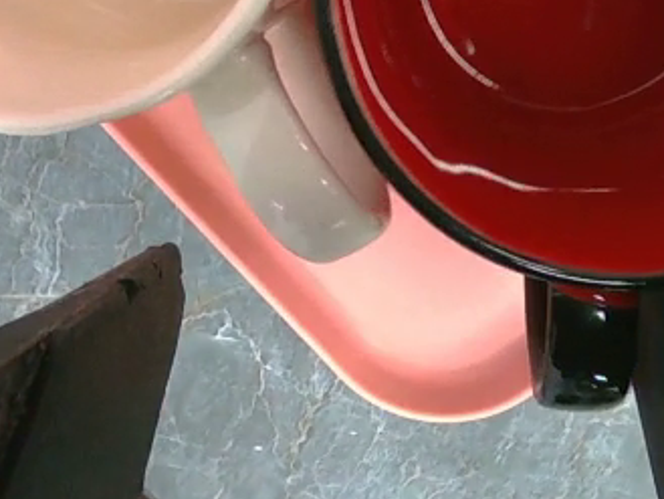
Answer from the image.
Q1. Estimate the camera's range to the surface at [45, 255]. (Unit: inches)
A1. 9.0 inches.

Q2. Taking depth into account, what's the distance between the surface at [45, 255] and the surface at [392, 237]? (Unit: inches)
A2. 3.8 inches.

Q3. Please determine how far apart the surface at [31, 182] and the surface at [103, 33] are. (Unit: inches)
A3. 4.0 inches.

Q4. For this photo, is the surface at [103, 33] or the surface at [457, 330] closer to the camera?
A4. The surface at [103, 33].

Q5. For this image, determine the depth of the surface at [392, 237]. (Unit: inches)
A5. 8.2 inches.

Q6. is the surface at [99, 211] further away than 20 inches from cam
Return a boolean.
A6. False

